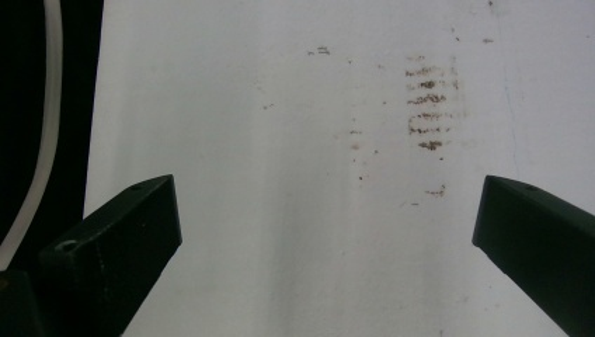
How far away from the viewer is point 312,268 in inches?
7.96

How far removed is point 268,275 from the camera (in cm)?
20.1

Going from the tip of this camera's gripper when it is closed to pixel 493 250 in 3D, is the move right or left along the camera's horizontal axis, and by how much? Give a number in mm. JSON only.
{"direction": "right", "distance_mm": 50}

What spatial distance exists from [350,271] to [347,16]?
0.607 ft

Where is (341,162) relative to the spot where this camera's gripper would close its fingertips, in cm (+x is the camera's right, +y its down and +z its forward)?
(2.2, -1.1, 10.1)

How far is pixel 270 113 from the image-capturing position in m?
0.216

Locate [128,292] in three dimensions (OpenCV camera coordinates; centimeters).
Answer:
(-3.9, 2.9, 7.0)

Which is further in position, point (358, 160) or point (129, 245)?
point (358, 160)

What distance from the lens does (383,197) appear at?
210 millimetres

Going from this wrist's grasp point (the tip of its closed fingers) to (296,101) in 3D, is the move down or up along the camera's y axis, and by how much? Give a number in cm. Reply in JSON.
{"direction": "up", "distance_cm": 5.4}

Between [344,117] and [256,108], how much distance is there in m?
0.063

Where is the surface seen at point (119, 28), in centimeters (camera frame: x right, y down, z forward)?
(-12.9, -10.2, 22.1)

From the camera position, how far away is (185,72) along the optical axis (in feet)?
0.717

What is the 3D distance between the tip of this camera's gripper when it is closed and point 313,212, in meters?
0.098

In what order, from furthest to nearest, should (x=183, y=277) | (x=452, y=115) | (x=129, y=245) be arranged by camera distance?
(x=452, y=115) → (x=183, y=277) → (x=129, y=245)

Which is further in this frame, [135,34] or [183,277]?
[135,34]

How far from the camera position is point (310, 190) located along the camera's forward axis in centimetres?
21.0

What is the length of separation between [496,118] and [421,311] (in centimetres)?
14.6

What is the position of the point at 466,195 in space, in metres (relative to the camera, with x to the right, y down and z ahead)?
(0.119, 0.019, 0.212)

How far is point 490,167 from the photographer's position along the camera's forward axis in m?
0.216

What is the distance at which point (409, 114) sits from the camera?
0.219 meters

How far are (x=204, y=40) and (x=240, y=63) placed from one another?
0.107 feet

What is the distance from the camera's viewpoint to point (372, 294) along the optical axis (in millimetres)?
201

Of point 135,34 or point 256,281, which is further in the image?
point 135,34

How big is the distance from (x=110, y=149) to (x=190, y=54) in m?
0.087

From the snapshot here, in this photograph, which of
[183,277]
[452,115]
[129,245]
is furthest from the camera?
[452,115]

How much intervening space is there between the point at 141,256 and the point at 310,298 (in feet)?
0.485
